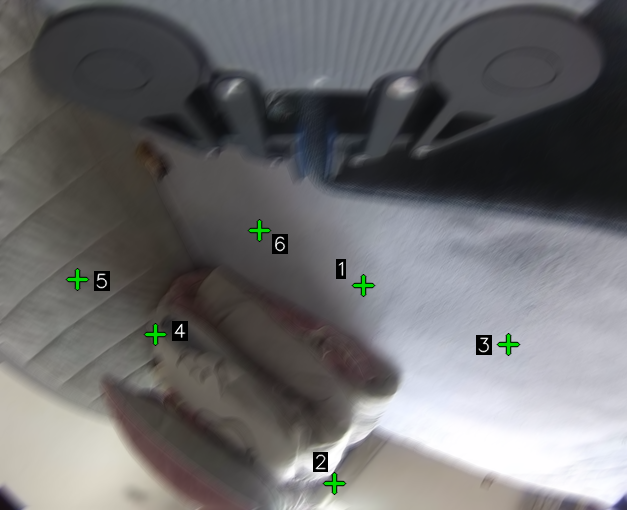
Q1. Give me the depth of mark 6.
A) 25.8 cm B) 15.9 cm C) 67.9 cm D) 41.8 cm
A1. D

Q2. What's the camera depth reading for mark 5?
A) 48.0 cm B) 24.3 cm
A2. A

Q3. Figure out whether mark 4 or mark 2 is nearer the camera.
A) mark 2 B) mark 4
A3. B

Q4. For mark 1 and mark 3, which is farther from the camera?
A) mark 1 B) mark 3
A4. A

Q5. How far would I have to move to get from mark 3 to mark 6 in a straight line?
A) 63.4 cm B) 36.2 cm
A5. B

